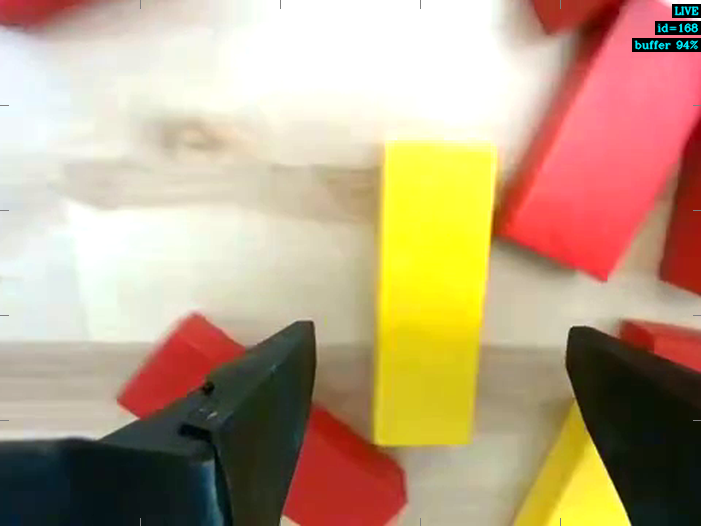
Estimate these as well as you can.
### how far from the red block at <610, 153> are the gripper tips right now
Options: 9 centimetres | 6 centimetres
6 centimetres

